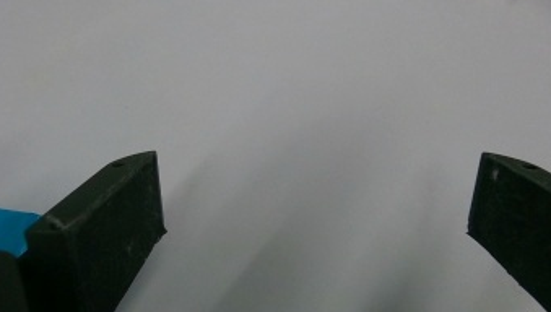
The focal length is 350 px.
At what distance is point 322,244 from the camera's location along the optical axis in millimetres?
131

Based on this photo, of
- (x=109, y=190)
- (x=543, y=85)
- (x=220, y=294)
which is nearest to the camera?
(x=109, y=190)

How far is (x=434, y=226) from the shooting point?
0.133 m

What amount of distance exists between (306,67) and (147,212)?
0.385 feet

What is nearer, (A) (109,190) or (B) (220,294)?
(A) (109,190)

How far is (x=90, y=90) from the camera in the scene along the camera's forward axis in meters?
0.174

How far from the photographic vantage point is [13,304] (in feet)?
0.175

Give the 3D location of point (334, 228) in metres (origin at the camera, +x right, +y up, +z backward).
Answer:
(0.022, -0.027, -0.134)

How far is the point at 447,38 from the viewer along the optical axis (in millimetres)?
186

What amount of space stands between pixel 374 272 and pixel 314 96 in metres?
0.083

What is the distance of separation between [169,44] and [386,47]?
116 millimetres

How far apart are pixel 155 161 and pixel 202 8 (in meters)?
0.142

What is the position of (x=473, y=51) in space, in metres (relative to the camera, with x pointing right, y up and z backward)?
(0.105, 0.055, -0.180)

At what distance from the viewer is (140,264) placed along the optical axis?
85 millimetres

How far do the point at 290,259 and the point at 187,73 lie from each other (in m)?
0.105

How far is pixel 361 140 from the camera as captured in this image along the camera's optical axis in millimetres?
154

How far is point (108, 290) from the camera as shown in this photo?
72 millimetres

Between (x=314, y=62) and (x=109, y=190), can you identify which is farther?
(x=314, y=62)

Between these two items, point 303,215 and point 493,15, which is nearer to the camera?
point 303,215

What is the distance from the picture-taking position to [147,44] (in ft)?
0.623

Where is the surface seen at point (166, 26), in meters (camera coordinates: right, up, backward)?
(-0.061, 0.073, -0.197)

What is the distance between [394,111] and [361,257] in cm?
7.1

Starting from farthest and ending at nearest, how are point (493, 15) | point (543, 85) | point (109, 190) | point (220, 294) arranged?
point (493, 15) → point (543, 85) → point (220, 294) → point (109, 190)
